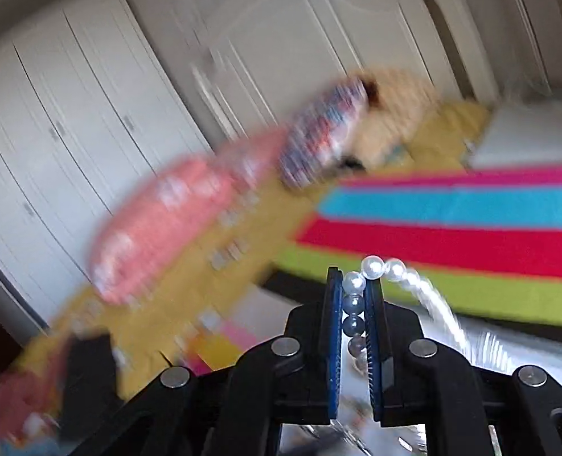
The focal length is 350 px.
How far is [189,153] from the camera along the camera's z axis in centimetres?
231.6

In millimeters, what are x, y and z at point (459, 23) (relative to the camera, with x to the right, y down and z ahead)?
(466, -558, 747)

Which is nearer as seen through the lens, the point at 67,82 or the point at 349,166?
the point at 349,166

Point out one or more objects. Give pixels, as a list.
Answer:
- white pearl necklace [376,270]

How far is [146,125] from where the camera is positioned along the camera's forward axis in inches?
83.64

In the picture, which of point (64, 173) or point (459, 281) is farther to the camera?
point (64, 173)

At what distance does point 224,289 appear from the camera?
2.847 feet

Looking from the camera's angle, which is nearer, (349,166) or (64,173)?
(349,166)

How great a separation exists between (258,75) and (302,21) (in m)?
0.411

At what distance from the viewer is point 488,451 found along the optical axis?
4.6 centimetres

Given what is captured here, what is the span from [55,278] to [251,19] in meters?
1.856

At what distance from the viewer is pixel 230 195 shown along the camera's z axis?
4.564ft

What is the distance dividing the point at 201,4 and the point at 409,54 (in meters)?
1.114

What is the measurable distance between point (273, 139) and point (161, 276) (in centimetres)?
70.3

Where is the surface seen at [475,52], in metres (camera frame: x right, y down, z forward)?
(0.523, -0.487, 0.772)

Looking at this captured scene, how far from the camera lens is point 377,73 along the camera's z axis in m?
1.013

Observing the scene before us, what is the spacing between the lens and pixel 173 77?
2111 millimetres

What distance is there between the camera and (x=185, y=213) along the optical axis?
1.300 metres
